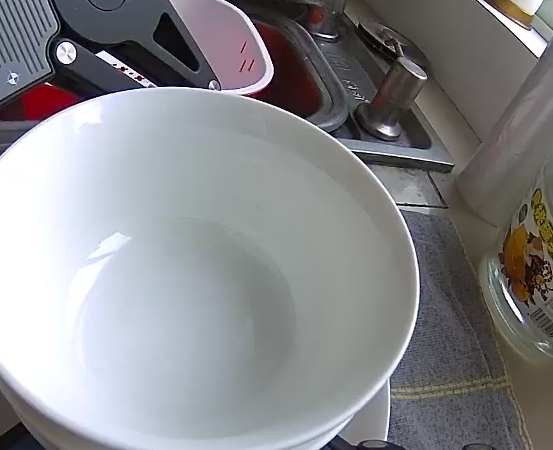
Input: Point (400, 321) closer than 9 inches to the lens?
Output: yes
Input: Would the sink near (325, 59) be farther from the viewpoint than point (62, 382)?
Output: yes
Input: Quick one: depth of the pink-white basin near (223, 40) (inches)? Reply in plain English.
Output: Maybe 16.8 inches.
